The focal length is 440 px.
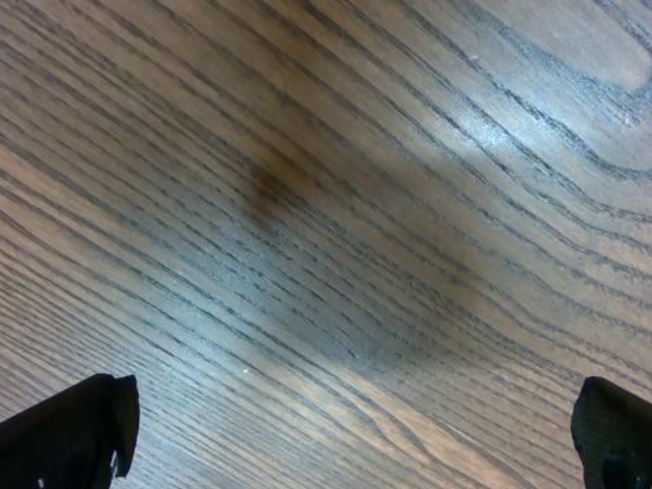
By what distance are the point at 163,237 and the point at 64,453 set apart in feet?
0.233

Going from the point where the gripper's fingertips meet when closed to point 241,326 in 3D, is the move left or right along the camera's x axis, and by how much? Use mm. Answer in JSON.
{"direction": "left", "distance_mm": 30}

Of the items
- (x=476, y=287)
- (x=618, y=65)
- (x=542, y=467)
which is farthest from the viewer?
(x=542, y=467)

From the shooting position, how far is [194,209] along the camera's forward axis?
13.2cm

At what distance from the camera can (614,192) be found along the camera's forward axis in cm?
11.9

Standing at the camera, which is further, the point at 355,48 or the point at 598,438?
the point at 355,48

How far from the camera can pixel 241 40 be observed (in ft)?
0.375

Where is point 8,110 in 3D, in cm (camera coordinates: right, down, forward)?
(-9.0, -3.8, 12.7)

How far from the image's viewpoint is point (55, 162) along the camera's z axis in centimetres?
13.1

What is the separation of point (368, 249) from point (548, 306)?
0.058 m

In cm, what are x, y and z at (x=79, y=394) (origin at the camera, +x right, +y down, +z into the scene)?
(-4.5, 2.8, 8.2)

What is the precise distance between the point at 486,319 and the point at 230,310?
8.2 cm

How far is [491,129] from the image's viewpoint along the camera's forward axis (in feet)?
0.383

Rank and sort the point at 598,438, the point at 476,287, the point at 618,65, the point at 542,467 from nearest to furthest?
the point at 598,438
the point at 618,65
the point at 476,287
the point at 542,467

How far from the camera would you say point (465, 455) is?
0.157 metres

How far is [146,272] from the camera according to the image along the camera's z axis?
5.56 inches

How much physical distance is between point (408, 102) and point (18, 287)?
5.42 inches

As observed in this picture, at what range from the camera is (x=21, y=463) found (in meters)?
0.067

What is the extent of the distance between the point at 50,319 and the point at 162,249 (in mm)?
51

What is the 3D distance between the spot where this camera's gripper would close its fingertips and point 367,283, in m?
0.048

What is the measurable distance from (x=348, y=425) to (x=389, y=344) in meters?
0.037

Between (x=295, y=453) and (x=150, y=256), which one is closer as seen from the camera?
(x=150, y=256)

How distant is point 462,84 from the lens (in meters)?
0.113

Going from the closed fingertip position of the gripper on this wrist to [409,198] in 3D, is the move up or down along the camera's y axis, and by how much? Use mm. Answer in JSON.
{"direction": "up", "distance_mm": 47}

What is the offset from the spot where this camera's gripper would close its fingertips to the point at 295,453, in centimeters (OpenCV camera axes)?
(-1.3, 4.3, 6.8)

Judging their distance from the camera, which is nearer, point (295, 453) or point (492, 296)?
point (492, 296)

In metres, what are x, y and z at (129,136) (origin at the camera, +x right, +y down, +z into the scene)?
(-0.056, -0.031, 0.126)
